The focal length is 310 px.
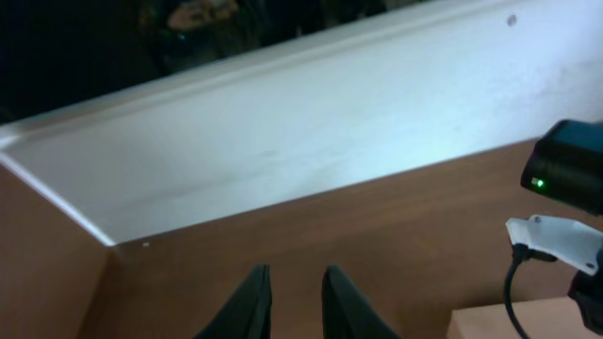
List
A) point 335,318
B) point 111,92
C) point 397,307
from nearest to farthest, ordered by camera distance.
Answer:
1. point 335,318
2. point 397,307
3. point 111,92

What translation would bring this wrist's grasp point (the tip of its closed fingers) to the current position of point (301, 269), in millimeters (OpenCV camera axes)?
(-3, 185, 576)

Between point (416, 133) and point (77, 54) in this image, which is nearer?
point (77, 54)

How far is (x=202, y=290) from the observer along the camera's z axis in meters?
0.690

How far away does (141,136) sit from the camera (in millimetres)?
645

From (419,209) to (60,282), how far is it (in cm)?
82.9

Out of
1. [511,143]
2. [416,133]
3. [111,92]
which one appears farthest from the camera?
[511,143]

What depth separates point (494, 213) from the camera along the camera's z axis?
66.4 centimetres

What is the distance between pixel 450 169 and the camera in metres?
0.779

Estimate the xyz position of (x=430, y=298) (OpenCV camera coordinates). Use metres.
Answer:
(0.237, 0.239, 0.568)

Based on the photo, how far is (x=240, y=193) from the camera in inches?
31.16

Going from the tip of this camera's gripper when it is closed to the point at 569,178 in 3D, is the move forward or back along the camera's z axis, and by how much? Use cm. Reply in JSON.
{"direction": "forward", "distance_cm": 15.3}

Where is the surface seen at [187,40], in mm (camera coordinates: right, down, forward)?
(-224, -254, 592)

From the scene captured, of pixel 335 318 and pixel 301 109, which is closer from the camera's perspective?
pixel 335 318

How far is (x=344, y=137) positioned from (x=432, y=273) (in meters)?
0.342

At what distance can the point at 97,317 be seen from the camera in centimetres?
69.7

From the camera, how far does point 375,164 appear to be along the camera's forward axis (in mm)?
783

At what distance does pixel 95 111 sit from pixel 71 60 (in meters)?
0.102

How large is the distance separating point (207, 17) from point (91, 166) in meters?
0.417

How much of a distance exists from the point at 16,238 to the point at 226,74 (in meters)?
0.536

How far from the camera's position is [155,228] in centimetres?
83.6

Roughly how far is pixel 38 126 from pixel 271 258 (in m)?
0.555

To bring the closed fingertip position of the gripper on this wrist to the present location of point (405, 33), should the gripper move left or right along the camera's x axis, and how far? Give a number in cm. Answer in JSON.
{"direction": "right", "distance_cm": 19.4}

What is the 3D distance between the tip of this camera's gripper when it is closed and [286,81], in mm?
553

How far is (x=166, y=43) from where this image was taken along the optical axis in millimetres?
590

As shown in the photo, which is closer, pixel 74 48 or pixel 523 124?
pixel 74 48

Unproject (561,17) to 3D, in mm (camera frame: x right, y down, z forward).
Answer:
(500, -296, 587)
